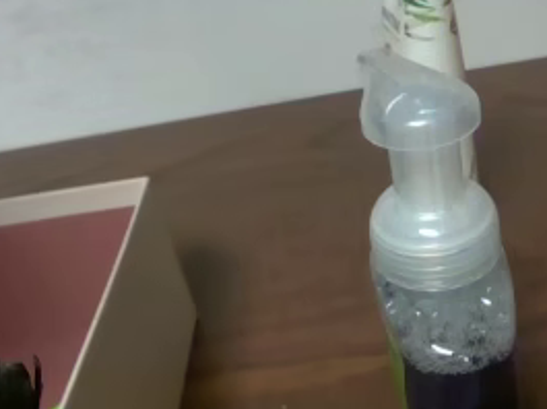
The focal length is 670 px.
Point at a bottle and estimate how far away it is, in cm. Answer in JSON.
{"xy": [436, 242], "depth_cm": 19.3}
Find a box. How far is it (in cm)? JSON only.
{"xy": [27, 275], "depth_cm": 35.1}
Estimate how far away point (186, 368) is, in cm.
34.6
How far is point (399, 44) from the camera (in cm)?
31.1
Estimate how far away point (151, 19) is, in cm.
55.2
